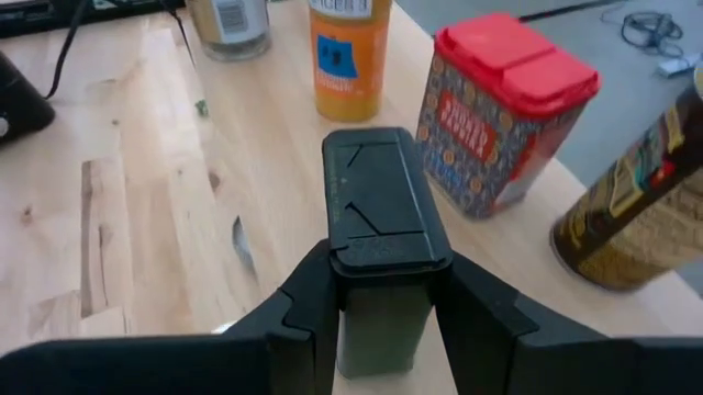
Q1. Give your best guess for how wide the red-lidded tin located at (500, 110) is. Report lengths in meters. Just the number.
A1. 0.072

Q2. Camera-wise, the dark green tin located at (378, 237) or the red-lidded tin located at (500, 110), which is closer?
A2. dark green tin

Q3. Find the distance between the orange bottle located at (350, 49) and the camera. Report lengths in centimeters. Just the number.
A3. 19.6

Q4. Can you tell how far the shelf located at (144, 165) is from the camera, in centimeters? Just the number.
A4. 40.5

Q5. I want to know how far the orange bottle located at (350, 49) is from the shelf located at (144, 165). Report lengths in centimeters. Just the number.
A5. 32.0

